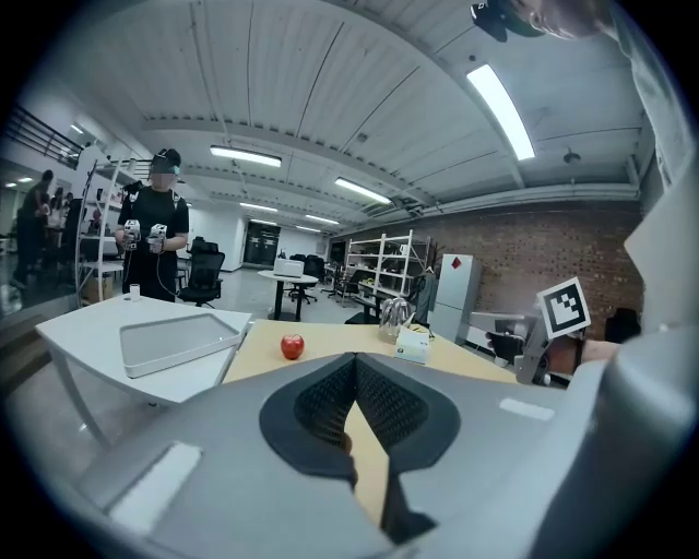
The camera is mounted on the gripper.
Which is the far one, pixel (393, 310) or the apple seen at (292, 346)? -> pixel (393, 310)
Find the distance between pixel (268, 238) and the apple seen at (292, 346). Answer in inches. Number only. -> 232.0
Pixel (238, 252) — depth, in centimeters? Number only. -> 519.5
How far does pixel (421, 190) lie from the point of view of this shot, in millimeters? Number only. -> 3089
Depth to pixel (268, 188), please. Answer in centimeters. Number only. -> 357.6
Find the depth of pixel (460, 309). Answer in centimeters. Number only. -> 222.8
